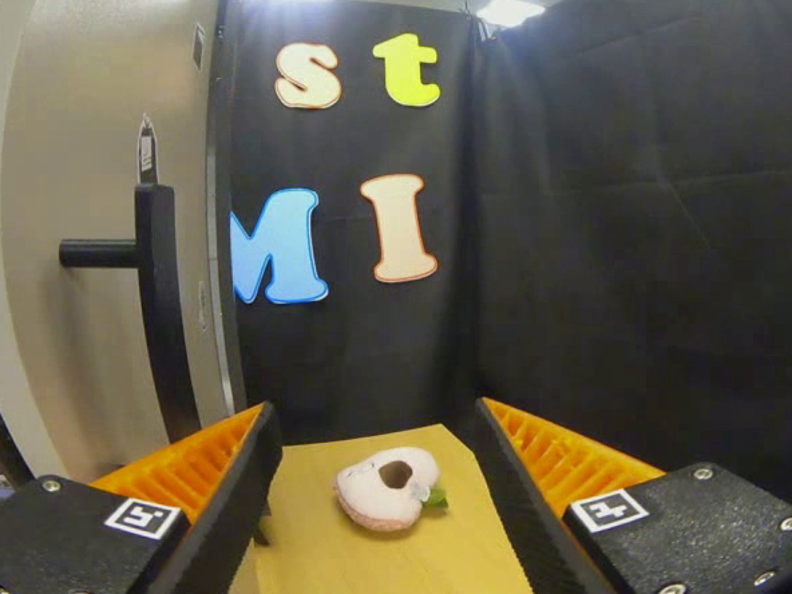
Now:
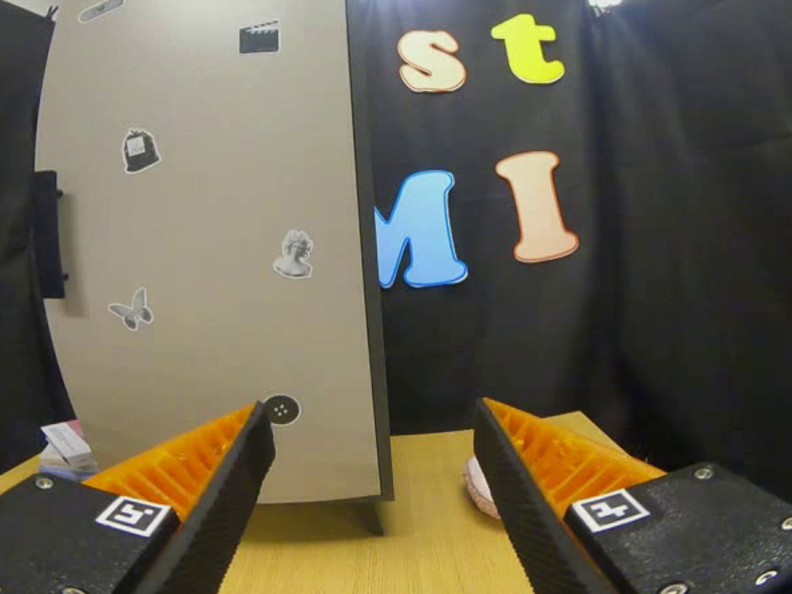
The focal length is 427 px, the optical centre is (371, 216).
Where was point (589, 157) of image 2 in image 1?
[454, 182]
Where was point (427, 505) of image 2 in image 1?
[304, 516]
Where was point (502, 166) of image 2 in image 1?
[366, 187]
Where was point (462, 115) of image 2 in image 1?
[332, 133]
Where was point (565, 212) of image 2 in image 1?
[426, 235]
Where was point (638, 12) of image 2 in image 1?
[523, 43]
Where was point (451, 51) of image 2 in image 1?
[330, 67]
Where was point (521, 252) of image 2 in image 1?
[380, 272]
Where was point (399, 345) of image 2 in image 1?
[260, 359]
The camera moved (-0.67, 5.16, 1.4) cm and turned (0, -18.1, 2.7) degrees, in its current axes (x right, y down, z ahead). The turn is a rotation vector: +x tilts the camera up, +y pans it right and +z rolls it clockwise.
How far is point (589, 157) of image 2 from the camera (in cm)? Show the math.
Same point in image 1: (454, 182)
Lens distortion: too large to triangulate
Depth ≈ 100.7 cm
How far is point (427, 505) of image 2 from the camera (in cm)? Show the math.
Same point in image 1: (304, 516)
Lens distortion: too large to triangulate
Depth ≈ 54.6 cm
